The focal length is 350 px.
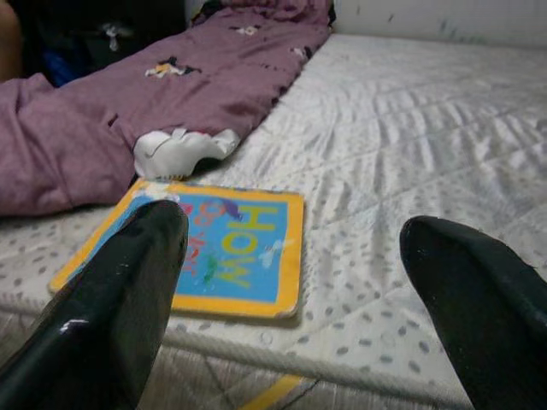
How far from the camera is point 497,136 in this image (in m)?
0.548

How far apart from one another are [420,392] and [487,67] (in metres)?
1.003

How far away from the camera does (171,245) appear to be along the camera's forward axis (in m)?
0.087

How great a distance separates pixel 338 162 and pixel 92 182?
29.5 cm

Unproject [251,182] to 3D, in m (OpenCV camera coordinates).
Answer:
(-0.028, -0.028, 0.417)

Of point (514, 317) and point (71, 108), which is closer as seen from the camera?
point (514, 317)

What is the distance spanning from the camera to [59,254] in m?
0.306

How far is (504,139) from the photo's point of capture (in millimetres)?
540

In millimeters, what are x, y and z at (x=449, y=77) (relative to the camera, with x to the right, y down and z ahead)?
(425, -311, 836)

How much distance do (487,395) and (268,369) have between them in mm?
181

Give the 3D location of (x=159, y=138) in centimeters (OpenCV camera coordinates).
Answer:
(-13.3, -7.7, 40.0)

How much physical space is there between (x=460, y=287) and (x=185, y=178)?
375mm

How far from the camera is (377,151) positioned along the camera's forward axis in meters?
0.491

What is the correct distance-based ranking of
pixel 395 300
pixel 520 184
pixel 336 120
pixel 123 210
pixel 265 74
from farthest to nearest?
pixel 265 74, pixel 336 120, pixel 520 184, pixel 123 210, pixel 395 300

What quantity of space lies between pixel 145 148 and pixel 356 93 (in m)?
0.473

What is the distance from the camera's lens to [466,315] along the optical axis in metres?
0.072

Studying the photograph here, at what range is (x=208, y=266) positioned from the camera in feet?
0.946

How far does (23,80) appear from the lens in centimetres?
42.5

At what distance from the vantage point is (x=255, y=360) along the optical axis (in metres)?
0.231

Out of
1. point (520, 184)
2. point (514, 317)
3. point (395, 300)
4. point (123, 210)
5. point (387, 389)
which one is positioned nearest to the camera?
point (514, 317)

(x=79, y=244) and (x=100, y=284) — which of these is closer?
(x=100, y=284)

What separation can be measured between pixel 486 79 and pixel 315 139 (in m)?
0.596

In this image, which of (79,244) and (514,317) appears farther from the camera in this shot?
(79,244)
